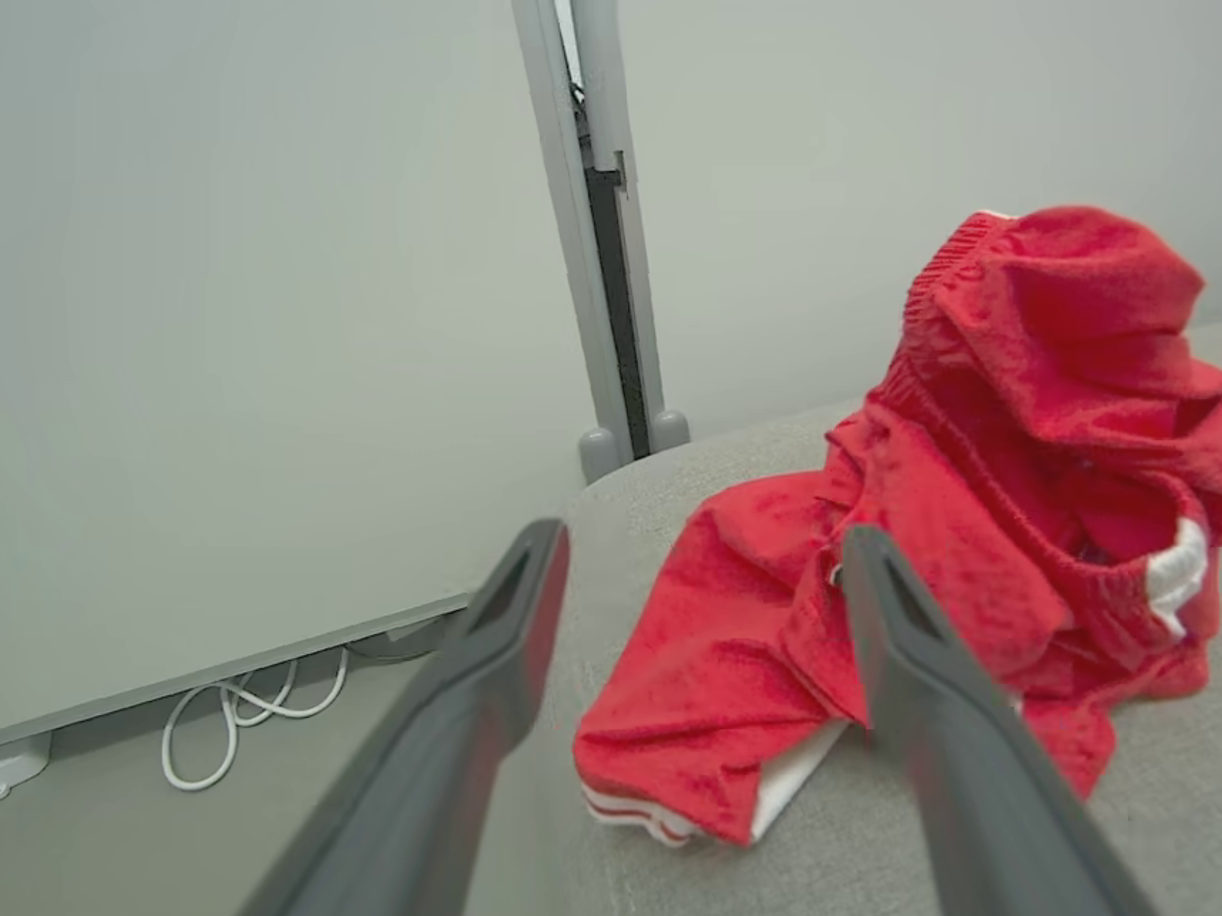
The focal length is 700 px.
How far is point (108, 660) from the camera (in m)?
0.677
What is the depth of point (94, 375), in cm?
54.6
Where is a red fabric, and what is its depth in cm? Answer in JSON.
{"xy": [1043, 436], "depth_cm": 20.7}
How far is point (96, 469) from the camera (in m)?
0.582
